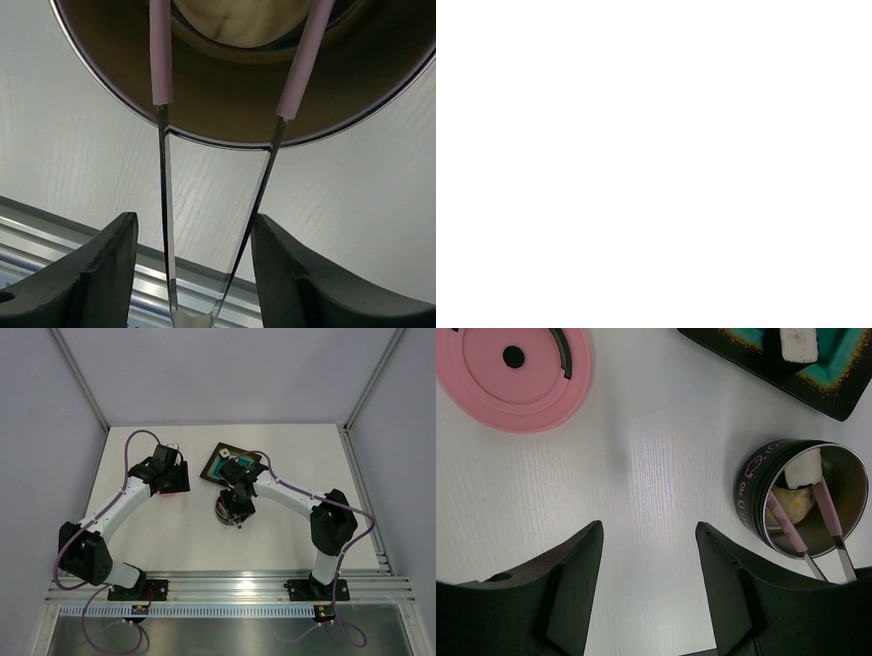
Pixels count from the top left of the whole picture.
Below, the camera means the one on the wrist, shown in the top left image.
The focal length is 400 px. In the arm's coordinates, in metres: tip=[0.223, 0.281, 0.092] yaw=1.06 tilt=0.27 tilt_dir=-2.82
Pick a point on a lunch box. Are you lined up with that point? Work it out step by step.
Lunch box: pixel (91, 52)
Where the gripper would land: (226, 107)
Error right in the picture ≈ -0.037 m
Error up in the picture ≈ 0.055 m
Picture right, in the arm's axes = (cos(yaw), sin(yaw)) = (cos(1.06), sin(1.06)) = (0.489, 0.872)
Picture up, in the arm's axes = (-sin(yaw), cos(yaw)) = (-0.872, 0.489)
Move = error right × picture right + error up × picture up = -0.037 × (0.489, 0.872) + 0.055 × (-0.872, 0.489) = (-0.066, -0.005) m
New position = tip + move = (0.223, 0.281) + (-0.066, -0.005) = (0.157, 0.276) m
Distance to move = √((-0.066)² + (-0.005)²) = 0.066 m
Lined up (within 0.02 m)? 0.066 ≥ 0.02, so no
